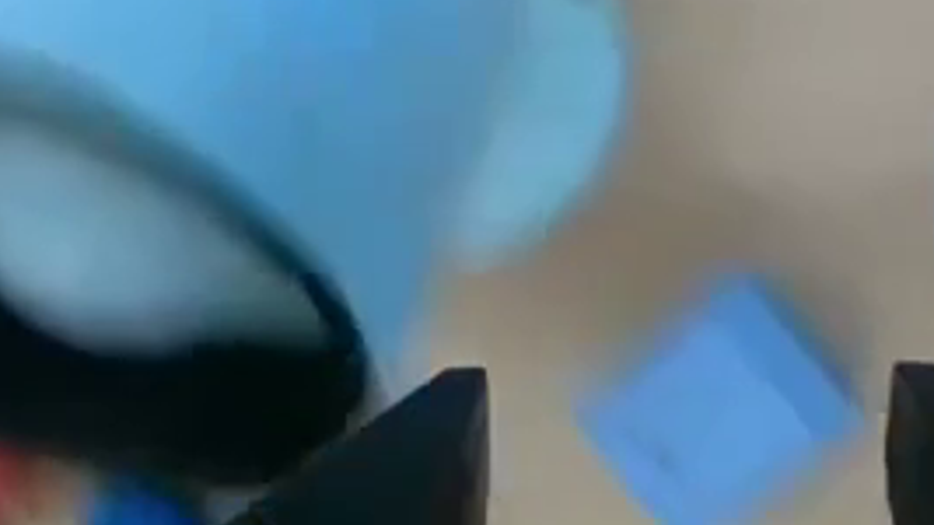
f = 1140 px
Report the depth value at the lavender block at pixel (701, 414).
272 millimeters

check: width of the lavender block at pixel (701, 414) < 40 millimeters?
No

